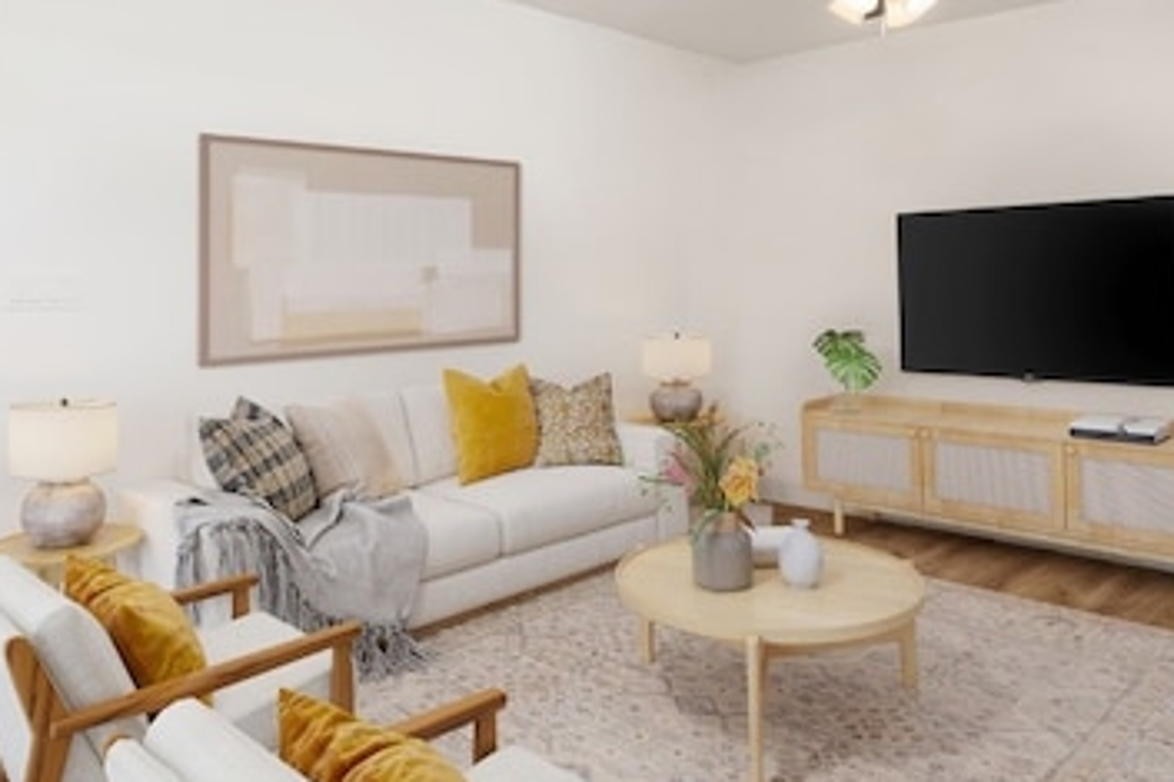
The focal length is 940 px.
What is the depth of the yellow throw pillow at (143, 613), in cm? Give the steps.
Edge pixels: (74, 555), (172, 681)
Real span ≈ 32.5 cm
Apparent span = √((172 - 74)² + (681 - 555)²) = 160 px
Distance = focal length × real span / apparent span = 940 × 32.5 / 160 = 190.9 cm
